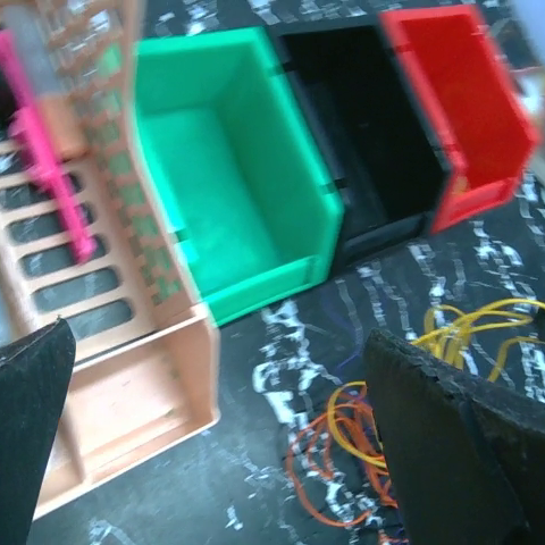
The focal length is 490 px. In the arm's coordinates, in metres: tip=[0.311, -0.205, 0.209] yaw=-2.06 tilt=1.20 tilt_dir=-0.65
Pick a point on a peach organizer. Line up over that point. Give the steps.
Peach organizer: at (141, 396)
Spot straight below the gripper: (102, 382)
Error right in the picture: about 0.026 m
Error up in the picture: about -0.009 m
Picture right, in the arm's axes = (cos(yaw), sin(yaw)) = (cos(-2.06), sin(-2.06)) = (-0.470, -0.883)
Picture up, in the arm's axes = (-sin(yaw), cos(yaw)) = (0.883, -0.470)
Move = error right * picture right + error up * picture up = 0.026 * (-0.470, -0.883) + (-0.009) * (0.883, -0.470) = (-0.020, -0.019) m
Goal = tip + move = (0.311, -0.205) + (-0.020, -0.019) = (0.291, -0.224) m
Distance to move = sqrt((-0.020)^2 + (-0.019)^2) = 0.028 m
Lined up before the move (within 0.02 m)? 0.028 >= 0.02, so no
